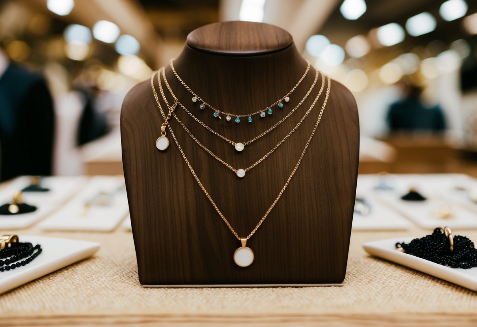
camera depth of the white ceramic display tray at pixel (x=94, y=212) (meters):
0.602
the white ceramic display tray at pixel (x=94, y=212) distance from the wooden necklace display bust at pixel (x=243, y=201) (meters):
0.274
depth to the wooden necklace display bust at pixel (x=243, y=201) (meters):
0.404
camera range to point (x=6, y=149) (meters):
0.843
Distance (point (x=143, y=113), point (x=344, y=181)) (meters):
0.186
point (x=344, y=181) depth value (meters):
0.407
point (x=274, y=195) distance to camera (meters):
0.405
